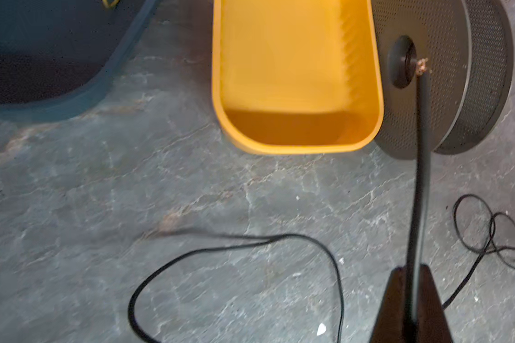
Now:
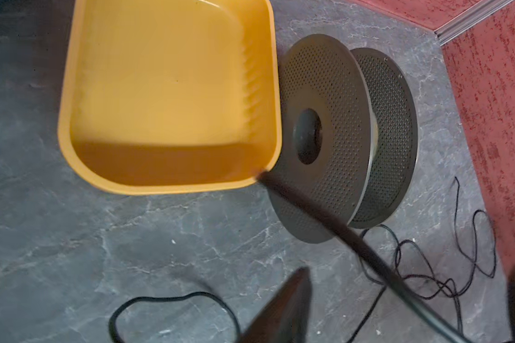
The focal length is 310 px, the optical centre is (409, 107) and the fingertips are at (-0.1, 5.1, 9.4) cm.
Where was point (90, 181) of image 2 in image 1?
[238, 141]
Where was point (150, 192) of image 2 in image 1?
[281, 152]
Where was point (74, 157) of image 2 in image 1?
[225, 119]
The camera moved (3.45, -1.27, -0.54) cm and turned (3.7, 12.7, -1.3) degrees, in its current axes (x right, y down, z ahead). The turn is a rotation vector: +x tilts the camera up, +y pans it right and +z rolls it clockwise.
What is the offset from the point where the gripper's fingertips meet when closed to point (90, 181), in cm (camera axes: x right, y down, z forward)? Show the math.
Same point in image 1: (238, 141)
Lens distortion: small
Without the rotation = (238, 141) rotated by (-3.7, -12.7, 1.3) degrees = (130, 164)
Shift in x = 130 - 90 = 40 px
Pixels from centre = 130 - 409 = -279 px
Depth = (focal length × move right - pixels from centre × move ahead) / shift = (310 × 3.45 - (-279) × (-0.54)) / 40 = (1069.5 - 150.66) / 40 = 918.84 / 40 = 23.0 cm
Right of the camera ≈ -23.8 cm
Down from the camera ≈ 5.2 cm
Offset = (right, down, depth) - fingertips = (-23.8, 5.2, 23.0) - (-0.1, 5.1, 9.4) = (-23.7, 0.1, 13.6) cm
Between the fingers? no
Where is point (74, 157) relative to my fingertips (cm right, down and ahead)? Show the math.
Same point in image 1: (225, 119)
Lens distortion: small
Without the rotation = (225, 119) rotated by (-3.7, -12.7, 1.3) degrees = (114, 137)
Shift in x = 114 - 74 = 40 px
Pixels from centre = 114 - 409 = -295 px
Depth = (focal length × move right - pixels from centre × move ahead) / shift = (310 × 3.45 - (-295) × (-0.54)) / 40 = (1069.5 - 159.3) / 40 = 910.2 / 40 = 22.8 cm
Right of the camera ≈ -24.7 cm
Down from the camera ≈ 3.5 cm
Offset = (right, down, depth) - fingertips = (-24.7, 3.5, 22.8) - (-0.1, 5.1, 9.4) = (-24.6, -1.6, 13.4) cm
Between the fingers? no
